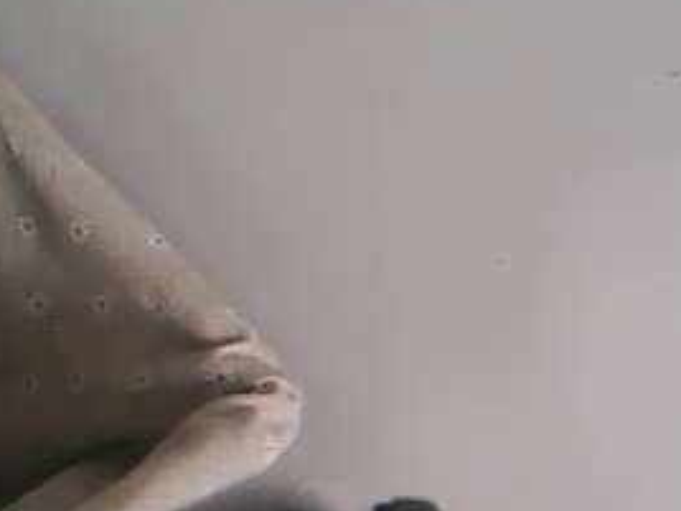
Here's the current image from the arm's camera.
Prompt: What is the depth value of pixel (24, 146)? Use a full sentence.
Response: From where the picture was taken, pixel (24, 146) is about 21.3 inches away.

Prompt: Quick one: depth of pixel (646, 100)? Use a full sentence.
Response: Pixel (646, 100) appears at a camera distance of 19.6 inches.

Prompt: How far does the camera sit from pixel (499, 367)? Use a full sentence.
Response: Along the camera's viewing axis, pixel (499, 367) is 21.6 inches out.

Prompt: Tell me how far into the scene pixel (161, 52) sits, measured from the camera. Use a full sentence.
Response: The depth of pixel (161, 52) is 23.4 inches.

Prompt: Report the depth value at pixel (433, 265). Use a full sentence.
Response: Looking through the camera, pixel (433, 265) is about 21.8 inches away.

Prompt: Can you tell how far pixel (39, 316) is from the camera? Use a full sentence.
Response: The estimated depth of pixel (39, 316) from the camera is 21.7 inches.

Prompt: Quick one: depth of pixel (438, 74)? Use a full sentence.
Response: The camera sees pixel (438, 74) at a depth of 21.1 inches.

